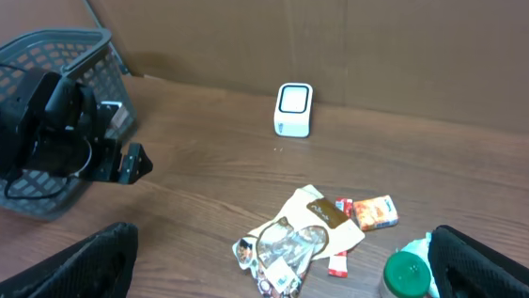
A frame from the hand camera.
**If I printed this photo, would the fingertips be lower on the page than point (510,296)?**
no

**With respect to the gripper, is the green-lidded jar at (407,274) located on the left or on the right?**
right

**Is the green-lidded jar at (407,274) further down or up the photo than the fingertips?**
down

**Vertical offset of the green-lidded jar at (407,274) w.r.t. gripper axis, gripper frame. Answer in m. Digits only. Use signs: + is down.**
0.314

